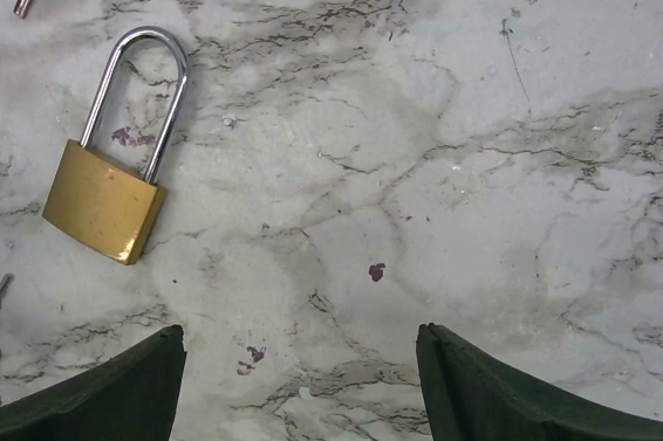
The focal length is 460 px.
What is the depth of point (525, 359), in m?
0.22
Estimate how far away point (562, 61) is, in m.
0.20
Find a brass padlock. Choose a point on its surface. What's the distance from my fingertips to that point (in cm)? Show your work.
Where the fingertips would meet: at (302, 338), depth ≈ 14.9 cm
Brass padlock: at (102, 205), depth ≈ 23.2 cm
Ahead = object depth - fingertip depth = 23.2 - 14.9 = 8.3 cm
Right of the fingertips ≈ -10.5 cm
Down from the fingertips ≈ -5.7 cm
Distance = √(ahead² + right² + down²) = √(8.3² + (-10.5)² + (-5.7)²) = 14.5 cm
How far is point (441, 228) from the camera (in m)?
0.22
